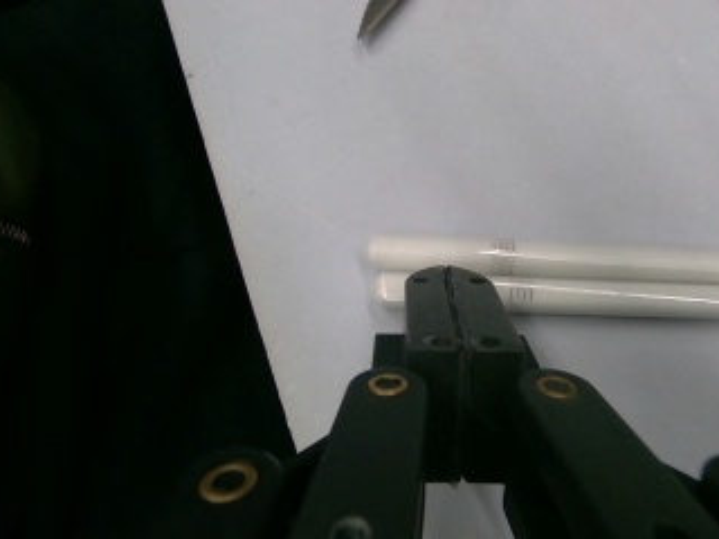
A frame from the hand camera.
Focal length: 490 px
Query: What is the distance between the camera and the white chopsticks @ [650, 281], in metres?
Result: 0.104 metres.
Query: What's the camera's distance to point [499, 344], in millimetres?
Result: 73 millimetres.
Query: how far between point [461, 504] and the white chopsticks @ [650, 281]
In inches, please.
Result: 2.5 inches.
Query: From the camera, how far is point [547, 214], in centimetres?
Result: 11.5 centimetres.
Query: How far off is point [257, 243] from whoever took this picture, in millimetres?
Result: 128 millimetres.
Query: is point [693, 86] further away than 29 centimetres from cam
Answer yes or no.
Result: No.
